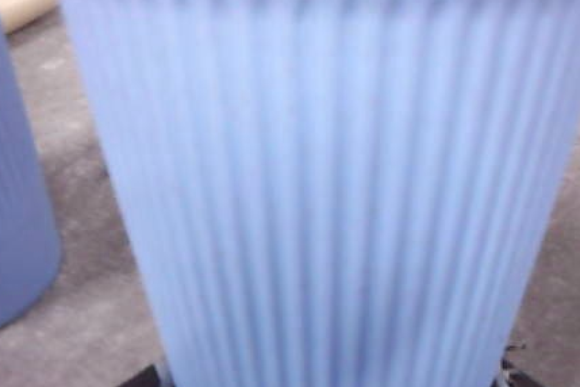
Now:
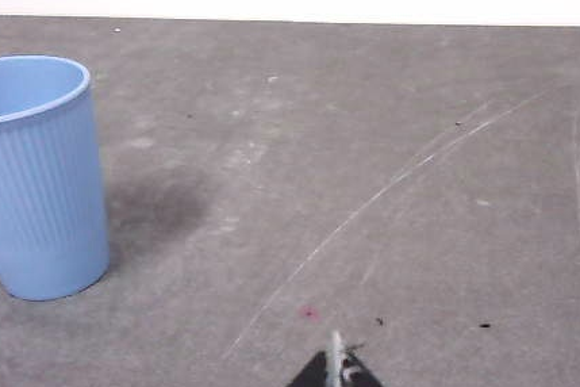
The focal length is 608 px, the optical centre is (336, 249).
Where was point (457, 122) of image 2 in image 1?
out of view
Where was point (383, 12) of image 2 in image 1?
out of view
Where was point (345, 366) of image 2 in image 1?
on the gripper
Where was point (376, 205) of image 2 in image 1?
out of view
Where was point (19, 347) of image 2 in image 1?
out of view
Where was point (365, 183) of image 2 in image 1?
out of view
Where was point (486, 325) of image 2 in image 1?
out of view
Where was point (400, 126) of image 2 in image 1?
out of view
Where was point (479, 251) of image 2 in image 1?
out of view
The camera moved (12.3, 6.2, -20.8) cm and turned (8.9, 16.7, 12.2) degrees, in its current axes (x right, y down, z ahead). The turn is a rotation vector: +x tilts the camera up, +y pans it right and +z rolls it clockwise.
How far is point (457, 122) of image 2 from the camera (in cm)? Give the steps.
Same point in image 1: out of view, so can't triangulate
Estimated depth: about 49.5 cm
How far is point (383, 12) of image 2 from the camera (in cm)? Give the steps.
Same point in image 1: out of view, so can't triangulate
Estimated depth: about 71.4 cm
